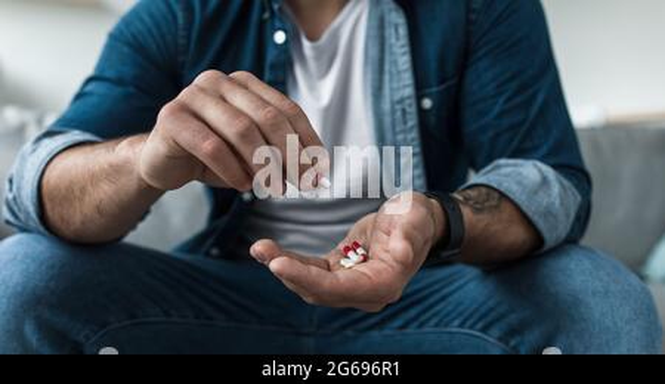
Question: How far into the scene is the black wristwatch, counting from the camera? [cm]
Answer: 87.9 cm

